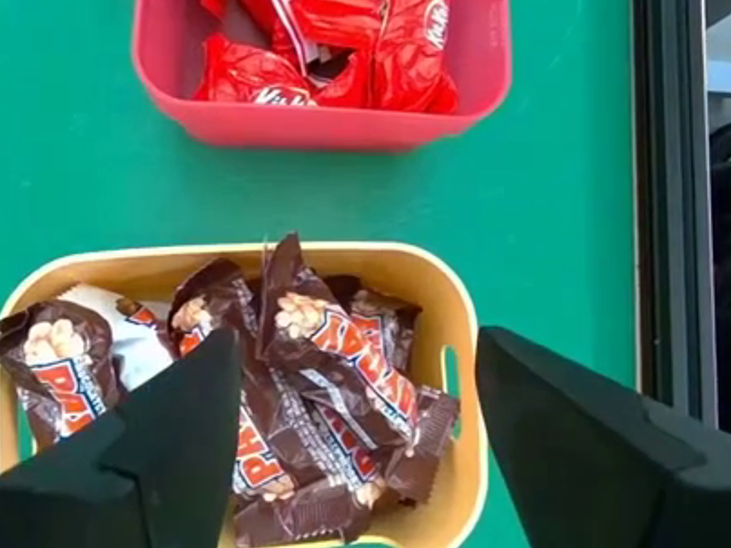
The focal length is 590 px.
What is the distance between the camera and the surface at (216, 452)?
Looks like 3.3 in.
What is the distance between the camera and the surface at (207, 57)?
Looks like 9.1 in.
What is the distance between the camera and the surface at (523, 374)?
Looks like 3.5 in.
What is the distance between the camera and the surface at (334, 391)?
Looks like 7.4 in.
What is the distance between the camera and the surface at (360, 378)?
Looks like 7.2 in.
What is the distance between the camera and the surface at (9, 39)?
Looks like 9.3 in.
